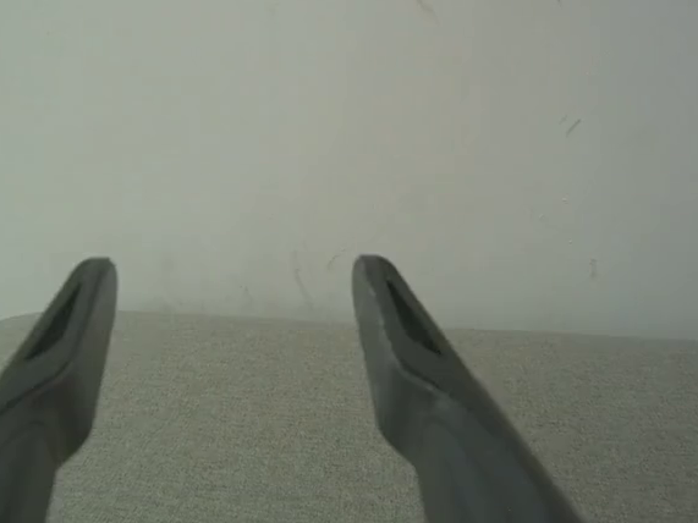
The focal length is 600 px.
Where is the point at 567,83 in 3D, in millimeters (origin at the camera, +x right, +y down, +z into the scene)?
(166, -137, 476)

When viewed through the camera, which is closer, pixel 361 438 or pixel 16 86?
pixel 361 438

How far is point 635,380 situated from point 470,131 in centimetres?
21.9

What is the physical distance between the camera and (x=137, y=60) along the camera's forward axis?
0.49 meters

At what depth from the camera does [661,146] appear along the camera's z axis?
1.629 feet

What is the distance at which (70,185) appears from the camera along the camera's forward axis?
55.4cm

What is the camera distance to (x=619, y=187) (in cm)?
51.6

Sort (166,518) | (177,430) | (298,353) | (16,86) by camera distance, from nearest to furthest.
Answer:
(166,518) → (177,430) → (298,353) → (16,86)

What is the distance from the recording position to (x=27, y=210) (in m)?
0.57

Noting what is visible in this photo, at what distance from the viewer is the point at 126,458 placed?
0.34 metres

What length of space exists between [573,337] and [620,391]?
6.2 centimetres

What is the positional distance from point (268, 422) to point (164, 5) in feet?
1.11

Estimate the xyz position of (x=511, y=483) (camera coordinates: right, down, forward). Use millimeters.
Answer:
(16, 22, 67)

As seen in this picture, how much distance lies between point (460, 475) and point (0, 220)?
0.63 meters

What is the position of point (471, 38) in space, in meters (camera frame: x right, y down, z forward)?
(0.094, -0.172, 0.463)

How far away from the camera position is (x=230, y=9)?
1.513 ft

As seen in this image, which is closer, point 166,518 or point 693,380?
point 166,518

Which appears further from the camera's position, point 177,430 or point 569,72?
point 569,72

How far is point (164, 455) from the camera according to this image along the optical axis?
339 mm

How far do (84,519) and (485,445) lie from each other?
293mm

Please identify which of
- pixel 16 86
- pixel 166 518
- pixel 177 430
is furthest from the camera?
pixel 16 86

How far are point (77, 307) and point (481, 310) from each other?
1.739ft

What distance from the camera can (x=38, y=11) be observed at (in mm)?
471
